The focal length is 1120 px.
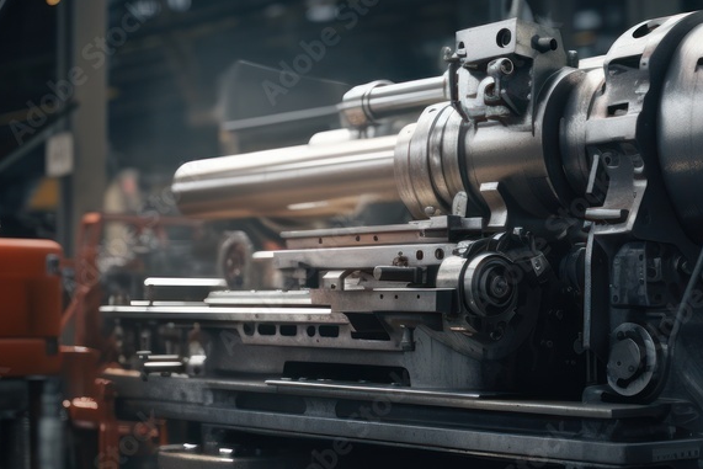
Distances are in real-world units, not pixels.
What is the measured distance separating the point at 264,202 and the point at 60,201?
3721 millimetres

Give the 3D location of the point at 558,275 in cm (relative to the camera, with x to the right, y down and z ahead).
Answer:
(58, 11, 312)

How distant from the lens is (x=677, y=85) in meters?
2.79

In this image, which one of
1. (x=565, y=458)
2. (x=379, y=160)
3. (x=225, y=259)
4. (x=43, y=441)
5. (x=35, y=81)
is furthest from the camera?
(x=35, y=81)

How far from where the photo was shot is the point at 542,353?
3.09 meters

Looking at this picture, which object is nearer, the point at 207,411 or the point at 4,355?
the point at 4,355

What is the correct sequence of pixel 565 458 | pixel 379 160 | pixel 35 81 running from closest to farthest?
pixel 565 458, pixel 379 160, pixel 35 81

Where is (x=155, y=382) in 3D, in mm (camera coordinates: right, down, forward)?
(-705, 533, 4067)

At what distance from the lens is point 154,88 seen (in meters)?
14.7

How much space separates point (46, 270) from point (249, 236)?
2999 millimetres

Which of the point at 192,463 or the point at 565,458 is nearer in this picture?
the point at 565,458

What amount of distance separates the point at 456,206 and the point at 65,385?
2.74 meters

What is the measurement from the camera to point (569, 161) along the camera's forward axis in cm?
305

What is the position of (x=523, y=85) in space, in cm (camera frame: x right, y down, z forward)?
(48, -41, 309)

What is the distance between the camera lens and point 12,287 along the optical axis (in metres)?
1.74

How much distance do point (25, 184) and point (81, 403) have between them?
985 cm

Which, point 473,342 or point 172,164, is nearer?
point 473,342

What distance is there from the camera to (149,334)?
4.38m

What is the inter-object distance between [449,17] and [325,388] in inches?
337

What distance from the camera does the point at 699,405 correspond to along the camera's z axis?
2.72m

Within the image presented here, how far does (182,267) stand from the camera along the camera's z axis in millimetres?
6827

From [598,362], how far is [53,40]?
31.7 feet

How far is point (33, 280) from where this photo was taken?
1.76 meters
